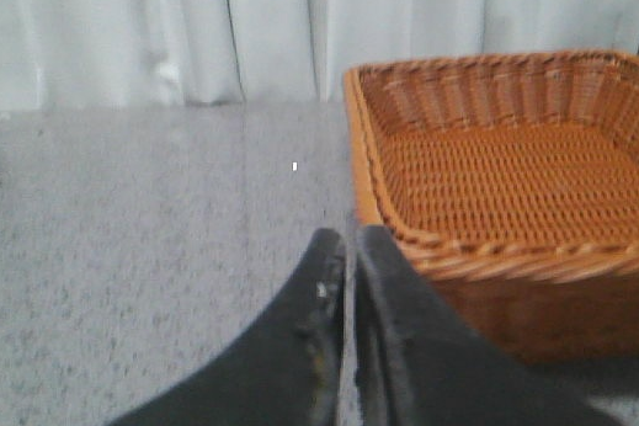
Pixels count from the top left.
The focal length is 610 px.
Question: How far must the jaws travel forward to reach the level of the brown basket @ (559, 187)?
Answer: 25.9 centimetres

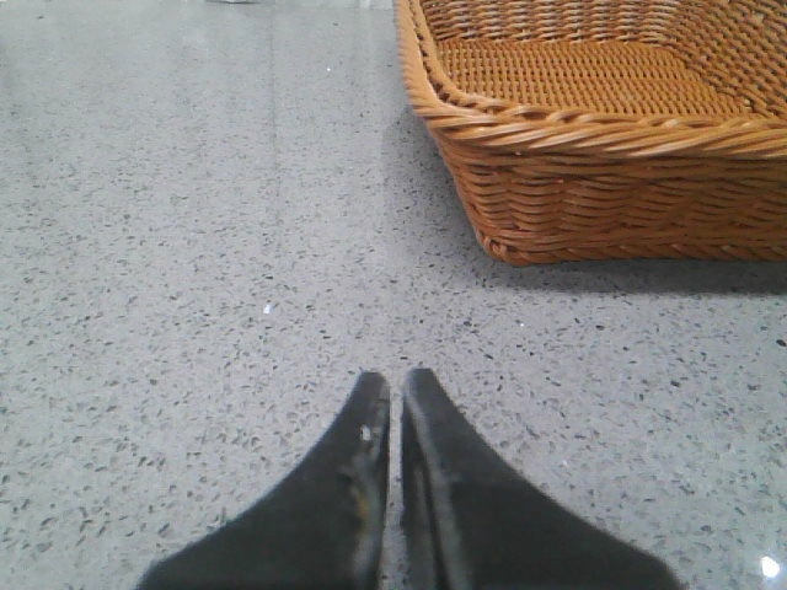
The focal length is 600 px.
Question: How far must the jaws travel forward to reach the level of the brown basket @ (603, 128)?
Answer: 8.3 centimetres

